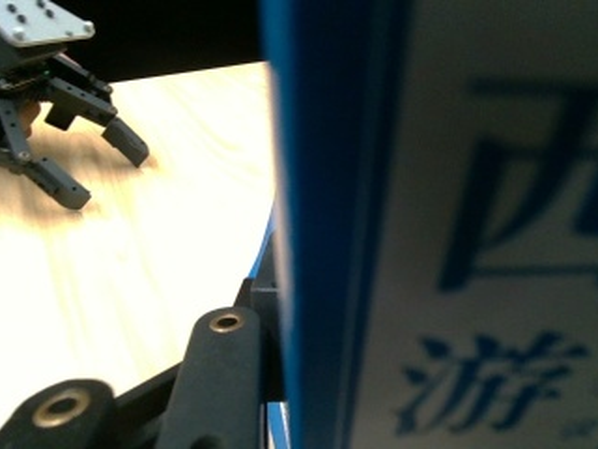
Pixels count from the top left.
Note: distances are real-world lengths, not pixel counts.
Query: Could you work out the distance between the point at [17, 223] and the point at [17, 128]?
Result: 0.068 m
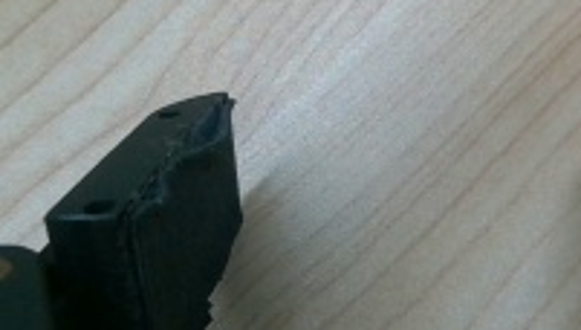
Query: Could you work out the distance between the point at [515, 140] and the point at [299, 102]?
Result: 0.040 m
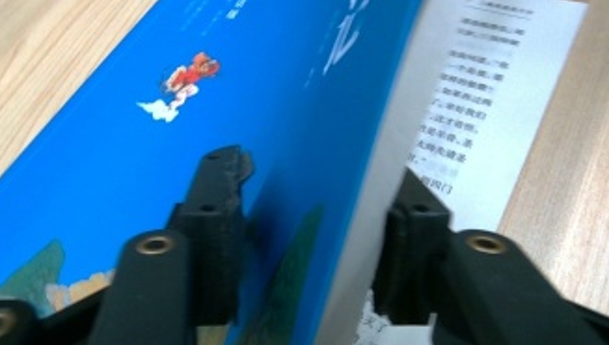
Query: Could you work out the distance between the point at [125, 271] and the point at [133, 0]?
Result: 0.220 m
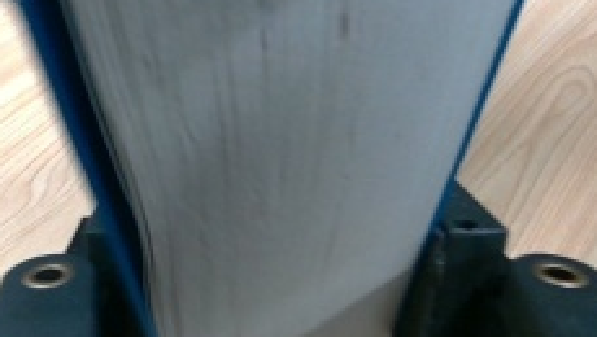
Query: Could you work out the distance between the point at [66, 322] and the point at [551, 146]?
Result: 0.235 m
